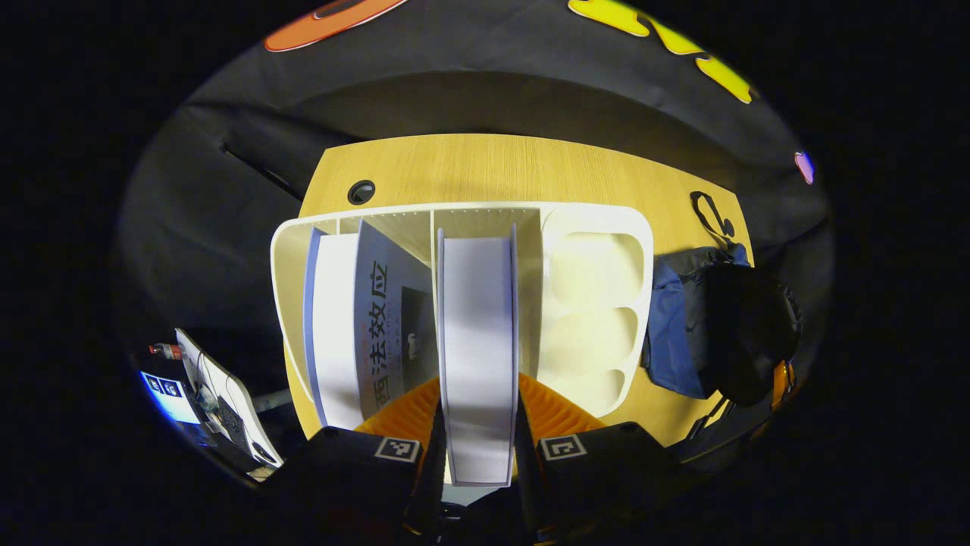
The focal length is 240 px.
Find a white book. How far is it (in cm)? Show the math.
Location: (476, 289)
Opposite edges: (438, 357), (518, 355)
Apparent span = √((518 − 438)² + (357 − 355)²) = 80 px
Physical span ≈ 3.8 cm
Depth = focal length × physical span / apparent span = 240 × 3.8 / 80 = 11.4 cm
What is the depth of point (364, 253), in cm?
11.5
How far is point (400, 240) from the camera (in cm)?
22.8
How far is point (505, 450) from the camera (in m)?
0.099
